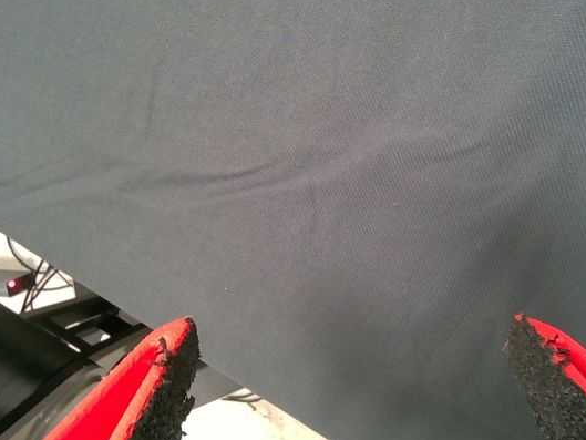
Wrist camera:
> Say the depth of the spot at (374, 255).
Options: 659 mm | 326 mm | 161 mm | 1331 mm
161 mm
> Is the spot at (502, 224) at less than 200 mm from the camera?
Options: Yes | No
Yes
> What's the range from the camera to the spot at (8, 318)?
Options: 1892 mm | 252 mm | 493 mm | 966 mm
493 mm
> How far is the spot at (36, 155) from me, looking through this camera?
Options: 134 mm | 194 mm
194 mm
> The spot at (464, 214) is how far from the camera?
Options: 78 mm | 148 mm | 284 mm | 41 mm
148 mm
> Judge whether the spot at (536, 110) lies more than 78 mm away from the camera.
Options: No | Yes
Yes
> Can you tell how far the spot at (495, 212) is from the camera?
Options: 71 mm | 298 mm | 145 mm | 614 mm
145 mm
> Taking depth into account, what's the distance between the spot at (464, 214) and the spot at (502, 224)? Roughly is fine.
13 mm
